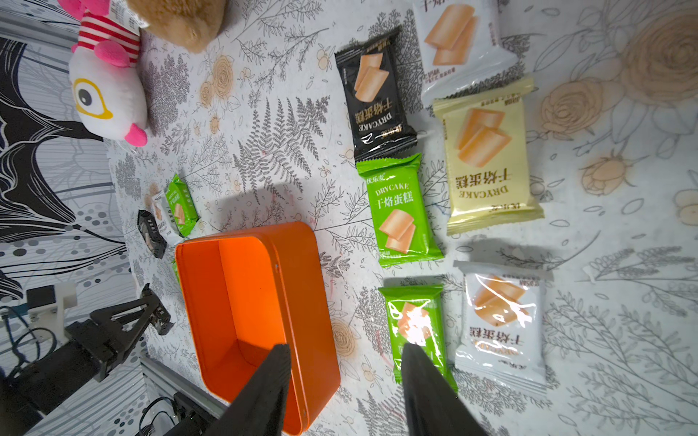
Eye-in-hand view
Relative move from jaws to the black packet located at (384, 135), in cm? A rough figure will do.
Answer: 3cm to the right, 6cm up, 12cm forward
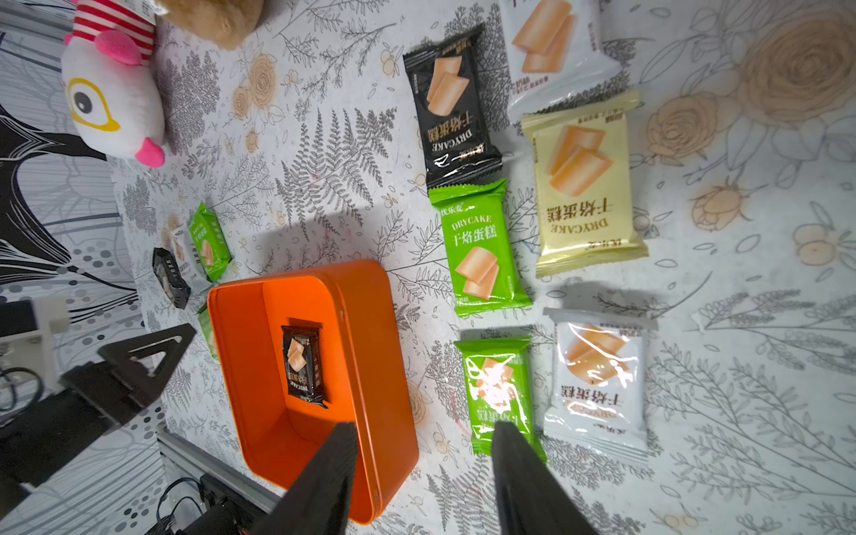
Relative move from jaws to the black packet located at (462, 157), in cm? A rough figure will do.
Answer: 2cm to the right, 6cm up, 13cm forward
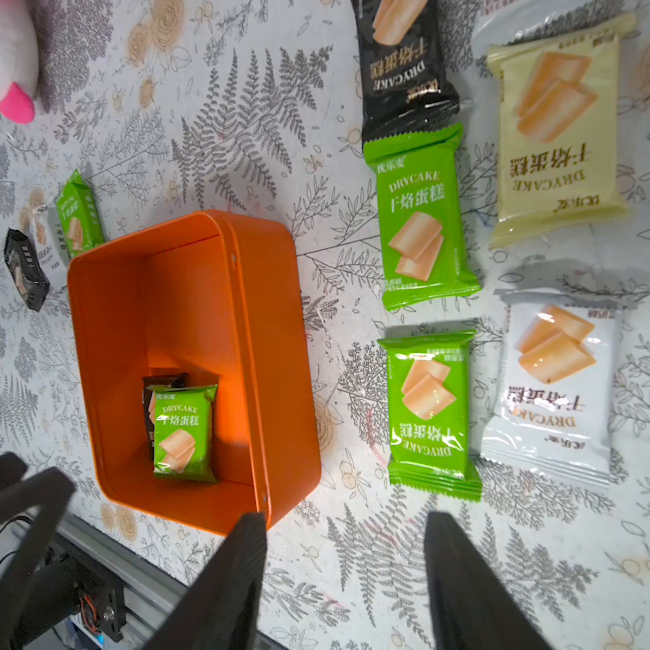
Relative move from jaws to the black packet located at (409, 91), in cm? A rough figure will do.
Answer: 3cm to the right, 10cm up, 15cm forward
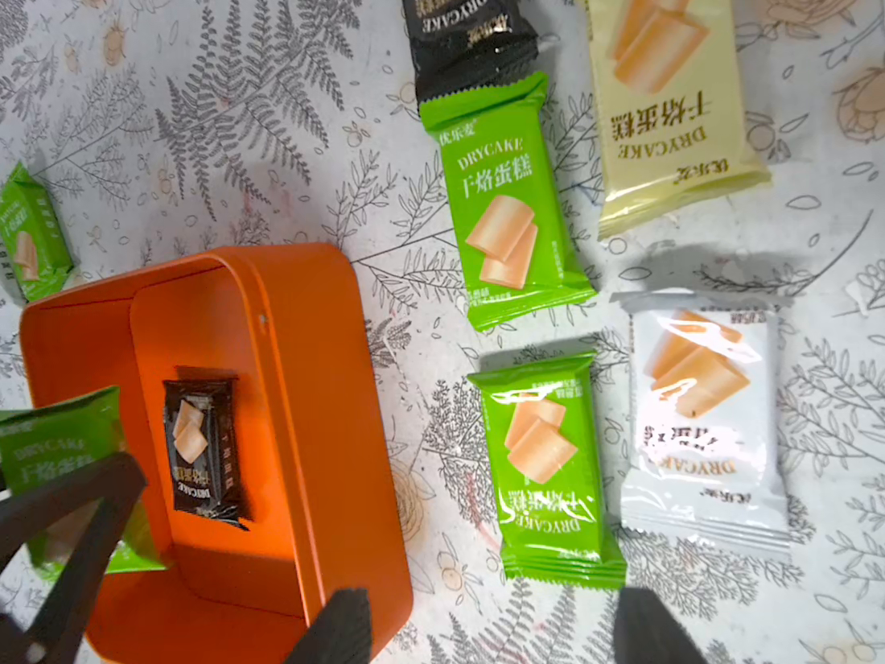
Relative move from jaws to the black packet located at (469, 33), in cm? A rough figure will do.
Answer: 1cm to the left, 8cm up, 15cm forward
